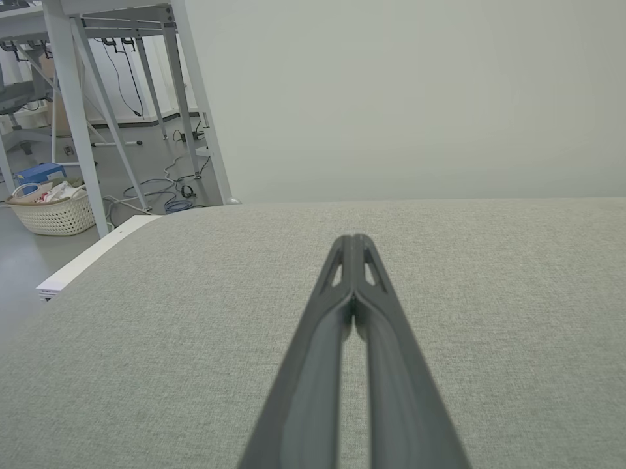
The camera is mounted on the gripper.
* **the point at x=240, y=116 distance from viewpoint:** 70.7 centimeters
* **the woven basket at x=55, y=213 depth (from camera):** 125.7 centimeters
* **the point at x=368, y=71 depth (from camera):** 59.3 centimeters
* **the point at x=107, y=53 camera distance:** 230.5 centimeters
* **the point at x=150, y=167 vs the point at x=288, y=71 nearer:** the point at x=288, y=71
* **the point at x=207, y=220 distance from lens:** 48.9 centimeters
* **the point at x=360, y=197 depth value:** 74.8 centimeters
